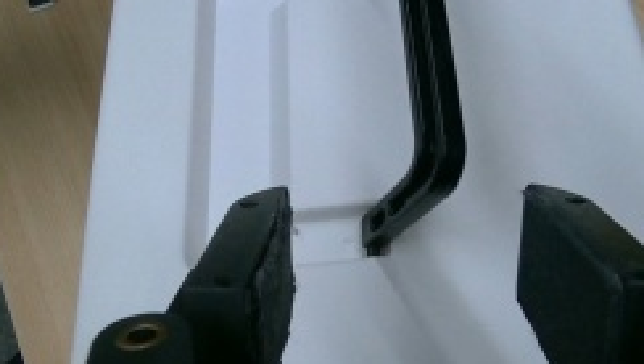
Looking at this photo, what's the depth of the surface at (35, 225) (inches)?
14.2
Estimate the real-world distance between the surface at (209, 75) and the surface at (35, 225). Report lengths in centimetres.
21.2
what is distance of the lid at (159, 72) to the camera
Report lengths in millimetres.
209
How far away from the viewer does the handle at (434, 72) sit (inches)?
5.2
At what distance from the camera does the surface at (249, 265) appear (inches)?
3.1
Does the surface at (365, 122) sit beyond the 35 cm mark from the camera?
No.
